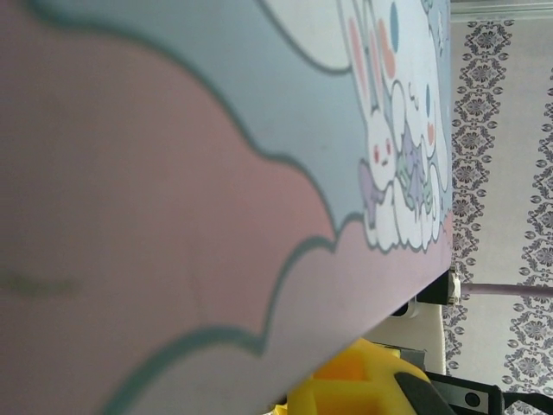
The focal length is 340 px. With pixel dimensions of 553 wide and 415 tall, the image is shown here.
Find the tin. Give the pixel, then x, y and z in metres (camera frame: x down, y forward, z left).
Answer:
(217, 173), at (-0.005, 0.046, 0.007)

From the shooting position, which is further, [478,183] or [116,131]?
[478,183]

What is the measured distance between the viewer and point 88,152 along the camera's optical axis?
0.107ft

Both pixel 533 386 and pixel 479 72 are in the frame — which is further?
pixel 479 72

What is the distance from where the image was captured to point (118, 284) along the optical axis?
35 mm

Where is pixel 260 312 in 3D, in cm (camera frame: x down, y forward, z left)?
(1.6, 5.2, 0.2)

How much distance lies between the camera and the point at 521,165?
56.1 cm

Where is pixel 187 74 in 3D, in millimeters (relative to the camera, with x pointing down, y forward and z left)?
(-17, 42, 10)

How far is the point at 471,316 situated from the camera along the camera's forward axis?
570 millimetres

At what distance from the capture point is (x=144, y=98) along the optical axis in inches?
1.47

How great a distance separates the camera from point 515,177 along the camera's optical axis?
563 millimetres

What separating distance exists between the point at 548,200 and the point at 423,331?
0.520 metres

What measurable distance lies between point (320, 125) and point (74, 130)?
0.149 feet

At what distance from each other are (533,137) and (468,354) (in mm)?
380

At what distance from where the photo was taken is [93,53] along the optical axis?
0.107 ft

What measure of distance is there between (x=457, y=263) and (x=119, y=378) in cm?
64.9

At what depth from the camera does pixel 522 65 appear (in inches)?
22.49

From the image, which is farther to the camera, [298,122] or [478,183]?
[478,183]
